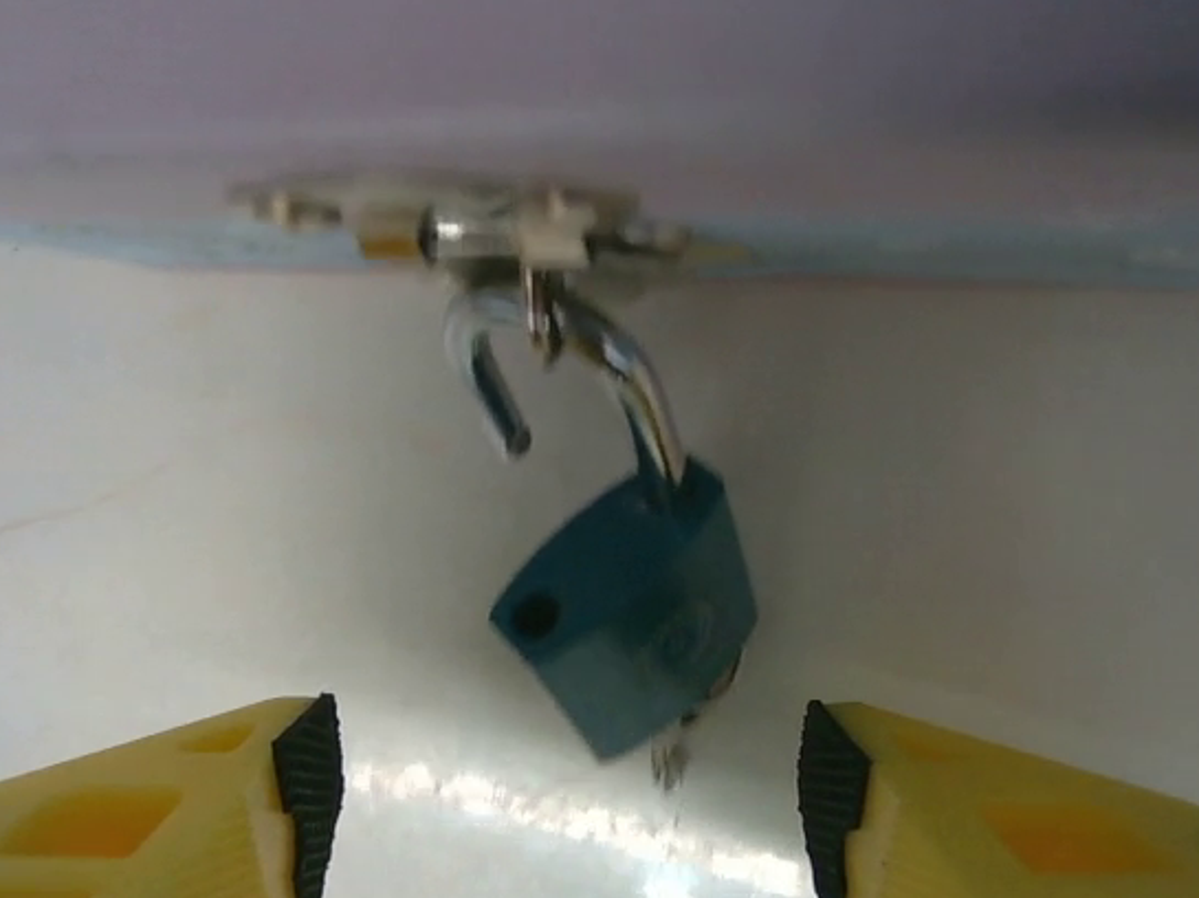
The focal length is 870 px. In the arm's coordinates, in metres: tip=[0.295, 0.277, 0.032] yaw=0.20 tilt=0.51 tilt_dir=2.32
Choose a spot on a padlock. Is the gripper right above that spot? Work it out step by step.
Padlock: at (630, 612)
Going straight down, the gripper lands at: (571, 744)
Gap right in the picture: about 0.009 m
Gap up in the picture: about 0.018 m
Picture right, in the arm's axes = (cos(yaw), sin(yaw)) = (cos(0.20), sin(0.20)) = (0.980, 0.199)
Picture up, in the arm's axes = (-sin(yaw), cos(yaw)) = (-0.199, 0.980)
Move = gap right * picture right + gap up * picture up = 0.009 * (0.980, 0.199) + 0.018 * (-0.199, 0.980) = (0.005, 0.019) m
New position = tip + move = (0.295, 0.277) + (0.005, 0.019) = (0.300, 0.296) m
Distance to move = sqrt(0.005^2 + 0.019^2) = 0.01965 m
Lined up (within 0.02 m)? 0.01965 < 0.02, so yes
